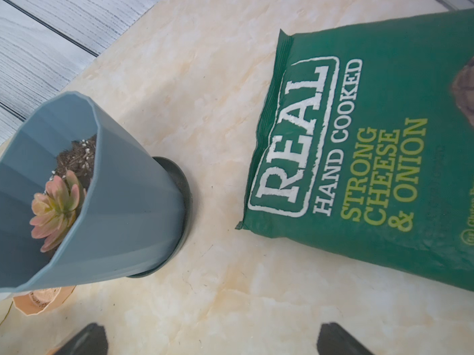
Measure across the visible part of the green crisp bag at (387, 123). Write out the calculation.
Actual size ~ 17.6 cm
Edge pixels: (387, 20), (387, 266)
Size in the image = 266 - 20 = 246 px
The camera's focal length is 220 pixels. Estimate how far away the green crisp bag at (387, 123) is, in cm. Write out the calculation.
Distance from the camera = focal length * actual size / size in the image = 220 * 17.6 / 246 = 15.7 cm
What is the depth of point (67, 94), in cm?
16.9
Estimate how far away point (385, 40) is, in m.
0.17
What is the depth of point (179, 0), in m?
0.35
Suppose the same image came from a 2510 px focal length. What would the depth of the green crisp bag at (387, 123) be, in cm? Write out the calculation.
Distance from the camera = focal length * actual size / size in the image = 2510 * 17.6 / 246 = 179.6 cm
